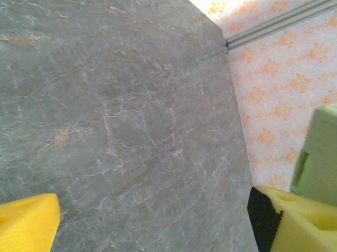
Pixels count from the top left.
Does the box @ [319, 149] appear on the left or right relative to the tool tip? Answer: right
